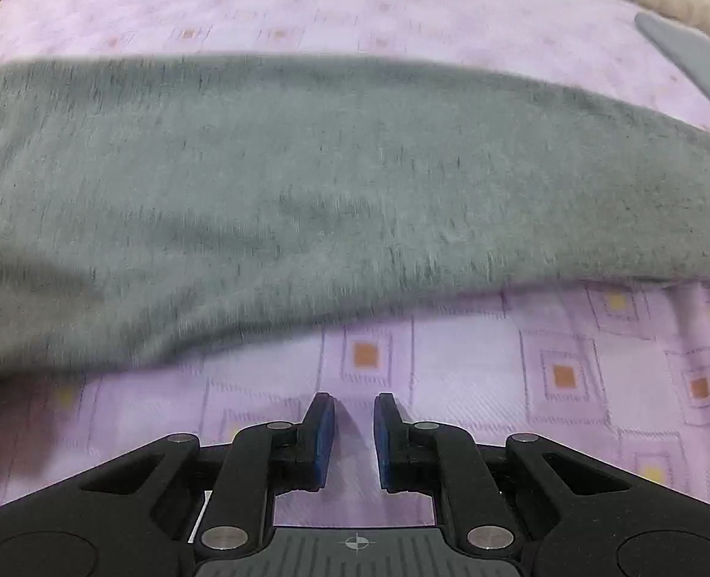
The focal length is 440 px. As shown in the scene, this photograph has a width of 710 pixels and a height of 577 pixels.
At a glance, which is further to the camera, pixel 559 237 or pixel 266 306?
pixel 559 237

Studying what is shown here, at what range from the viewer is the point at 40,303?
175 millimetres

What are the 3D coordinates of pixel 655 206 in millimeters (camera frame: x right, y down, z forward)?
(195, -55, 242)

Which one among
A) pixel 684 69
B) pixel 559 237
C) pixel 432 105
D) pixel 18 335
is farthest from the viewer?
pixel 684 69

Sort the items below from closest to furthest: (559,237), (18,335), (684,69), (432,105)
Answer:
(18,335) < (559,237) < (432,105) < (684,69)

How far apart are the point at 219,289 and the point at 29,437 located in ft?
0.359

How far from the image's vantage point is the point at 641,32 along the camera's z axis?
0.429m

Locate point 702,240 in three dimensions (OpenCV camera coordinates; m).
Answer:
(0.229, -0.035, 0.231)

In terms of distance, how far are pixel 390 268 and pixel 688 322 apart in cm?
16.7

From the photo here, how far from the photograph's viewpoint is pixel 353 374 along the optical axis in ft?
0.574

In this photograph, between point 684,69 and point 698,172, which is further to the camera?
point 684,69

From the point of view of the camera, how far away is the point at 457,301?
19.6cm

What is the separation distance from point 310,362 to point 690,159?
1.115ft

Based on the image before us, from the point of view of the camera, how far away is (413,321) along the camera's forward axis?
0.190 metres

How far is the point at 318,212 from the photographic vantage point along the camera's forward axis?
0.210 meters

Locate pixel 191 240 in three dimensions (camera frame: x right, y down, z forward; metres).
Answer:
(-0.075, -0.023, 0.197)

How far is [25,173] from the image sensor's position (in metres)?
0.212

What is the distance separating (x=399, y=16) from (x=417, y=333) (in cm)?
34.7

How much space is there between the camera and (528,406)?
17.1 centimetres

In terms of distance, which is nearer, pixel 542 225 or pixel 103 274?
pixel 103 274

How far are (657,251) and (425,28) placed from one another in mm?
291

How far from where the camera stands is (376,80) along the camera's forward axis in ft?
0.879

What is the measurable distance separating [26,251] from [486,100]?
0.290 metres
